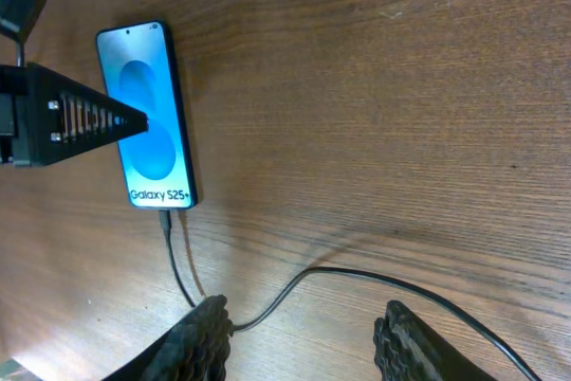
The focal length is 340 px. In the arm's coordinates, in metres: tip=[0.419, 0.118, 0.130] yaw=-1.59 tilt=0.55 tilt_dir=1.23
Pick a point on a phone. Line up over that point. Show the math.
Phone: pixel (134, 47)
Where the gripper would land: (419, 196)
Offset right in the picture ≈ -0.242 m
Offset up in the picture ≈ 0.098 m
Picture right, in the arm's axes = (cos(yaw), sin(yaw)) = (cos(-1.59), sin(-1.59)) = (-0.019, -1.000)
Picture up, in the arm's axes = (-sin(yaw), cos(yaw)) = (1.000, -0.019)
Move = offset right × picture right + offset up × picture up = -0.242 × (-0.019, -1.000) + 0.098 × (1.000, -0.019) = (0.103, 0.240) m
Goal = tip + move = (0.419, 0.118) + (0.103, 0.240) = (0.522, 0.358) m
Distance to move = √(0.103² + 0.240²) = 0.261 m
Lined up already (within 0.02 m)? 0.261 ≥ 0.02, so no
